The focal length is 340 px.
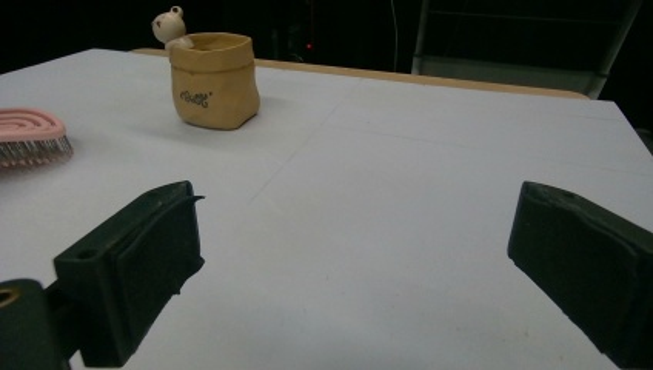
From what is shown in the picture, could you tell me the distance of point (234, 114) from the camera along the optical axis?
32.2cm

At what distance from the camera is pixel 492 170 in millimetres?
264

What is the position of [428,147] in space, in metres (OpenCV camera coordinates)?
(0.091, -0.033, 0.296)

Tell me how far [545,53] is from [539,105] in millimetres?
1381

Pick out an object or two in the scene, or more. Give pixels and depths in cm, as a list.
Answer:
- brush (30, 134): 25.8 cm
- tan bag-shaped pot (214, 82): 30.1 cm

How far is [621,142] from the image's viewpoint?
0.971 ft

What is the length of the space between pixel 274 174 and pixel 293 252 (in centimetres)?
8.4

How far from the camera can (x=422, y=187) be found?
0.811 ft

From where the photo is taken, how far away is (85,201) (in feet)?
0.79

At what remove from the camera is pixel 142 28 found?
4.710 ft

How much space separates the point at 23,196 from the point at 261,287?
0.677 feet

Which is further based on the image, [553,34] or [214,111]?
[553,34]

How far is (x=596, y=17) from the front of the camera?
130.6 cm

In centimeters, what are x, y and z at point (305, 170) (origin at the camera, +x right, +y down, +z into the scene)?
(-1.6, -1.2, 26.9)

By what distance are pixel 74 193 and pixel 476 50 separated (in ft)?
5.55

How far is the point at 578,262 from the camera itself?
71mm

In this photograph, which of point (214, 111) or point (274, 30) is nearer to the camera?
point (214, 111)

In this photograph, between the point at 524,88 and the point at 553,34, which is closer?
the point at 524,88
